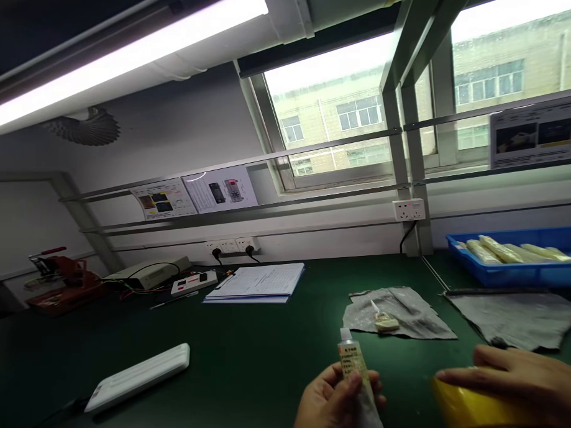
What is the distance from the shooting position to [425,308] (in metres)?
0.392

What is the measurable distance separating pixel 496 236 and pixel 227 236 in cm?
103.8

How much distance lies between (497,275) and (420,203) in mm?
293

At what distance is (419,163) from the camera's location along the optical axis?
0.549 meters

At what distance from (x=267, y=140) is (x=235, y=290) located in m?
0.763

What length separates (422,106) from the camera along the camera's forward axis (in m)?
0.645

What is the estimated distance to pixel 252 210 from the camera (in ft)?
2.767

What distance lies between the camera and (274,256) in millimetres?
926

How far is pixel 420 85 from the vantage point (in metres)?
0.609

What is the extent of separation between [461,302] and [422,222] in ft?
1.026

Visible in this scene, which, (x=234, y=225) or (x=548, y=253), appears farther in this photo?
(x=234, y=225)

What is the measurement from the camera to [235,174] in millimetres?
775

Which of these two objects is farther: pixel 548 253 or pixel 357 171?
pixel 357 171

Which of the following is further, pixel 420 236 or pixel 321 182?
pixel 321 182

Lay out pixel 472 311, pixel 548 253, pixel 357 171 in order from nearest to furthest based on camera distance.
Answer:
pixel 472 311 → pixel 548 253 → pixel 357 171

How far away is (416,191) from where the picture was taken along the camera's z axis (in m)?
0.573

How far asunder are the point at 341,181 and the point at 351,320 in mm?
623

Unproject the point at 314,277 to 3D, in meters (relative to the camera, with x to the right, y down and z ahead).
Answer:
(0.158, 0.451, 1.033)

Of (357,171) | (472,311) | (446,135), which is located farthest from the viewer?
(357,171)

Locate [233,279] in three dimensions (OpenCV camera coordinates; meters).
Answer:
(-0.200, 0.343, 0.814)

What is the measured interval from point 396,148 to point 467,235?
17.29 inches

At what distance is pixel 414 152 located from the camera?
1.773 ft

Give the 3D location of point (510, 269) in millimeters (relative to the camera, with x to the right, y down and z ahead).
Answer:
(515, 171, 369)
